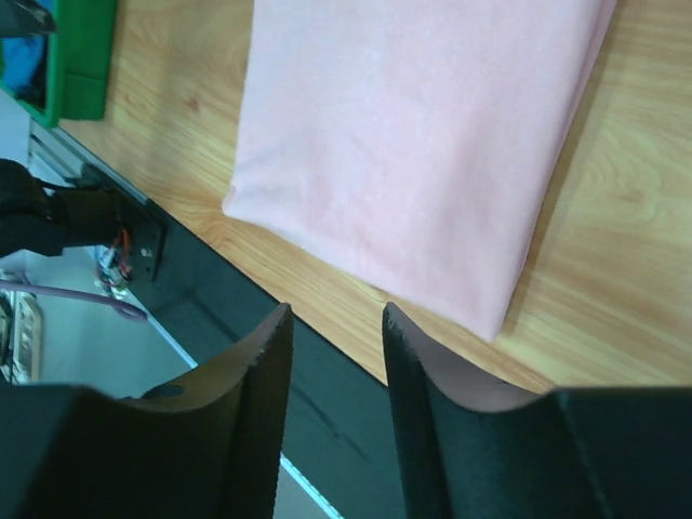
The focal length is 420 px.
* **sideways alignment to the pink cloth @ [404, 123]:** Right 0.04 metres.
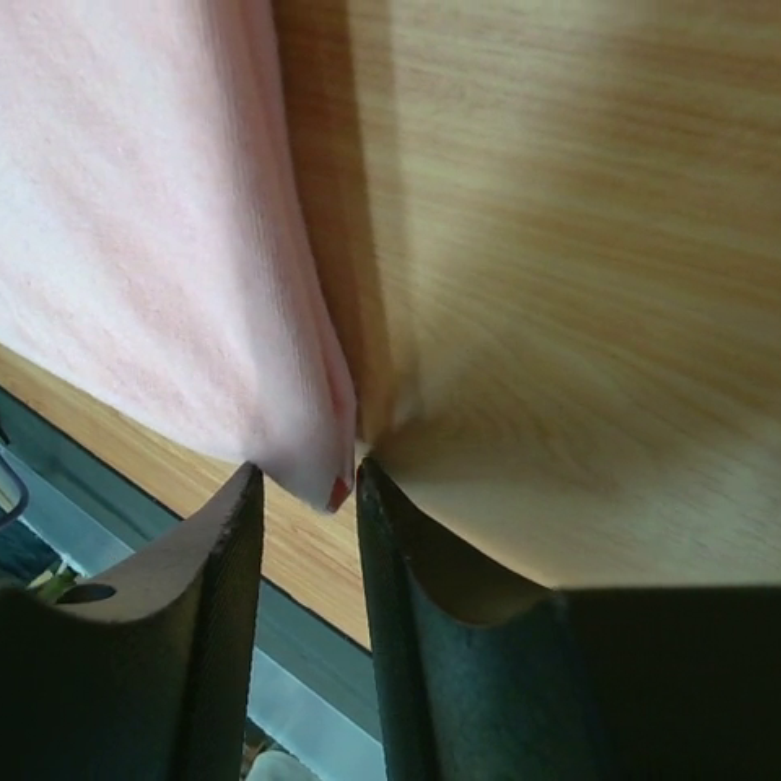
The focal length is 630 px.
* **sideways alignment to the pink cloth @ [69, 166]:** Left 0.04 metres.
